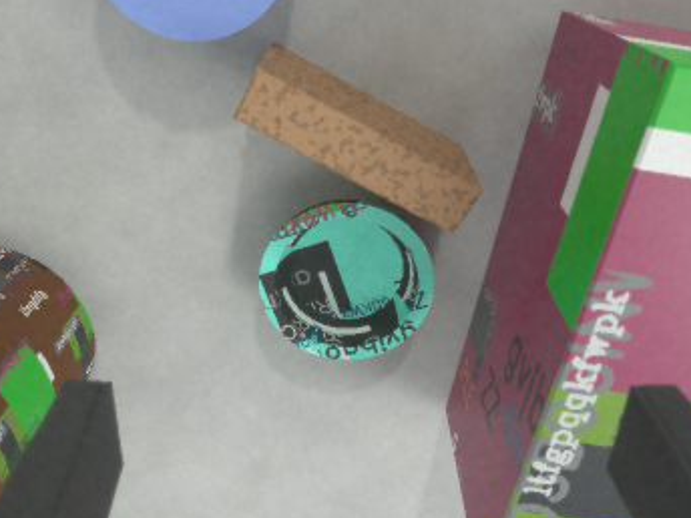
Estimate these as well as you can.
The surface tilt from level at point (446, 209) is 0 degrees.
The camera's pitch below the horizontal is 66 degrees.
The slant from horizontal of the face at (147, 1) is 0 degrees.
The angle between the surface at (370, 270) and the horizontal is 0 degrees.
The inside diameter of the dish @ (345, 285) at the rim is 4.3 cm.
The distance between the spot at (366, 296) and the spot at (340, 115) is 7.6 cm.
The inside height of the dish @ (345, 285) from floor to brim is 1.1 cm.
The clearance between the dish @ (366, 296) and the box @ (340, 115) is 1.0 cm.
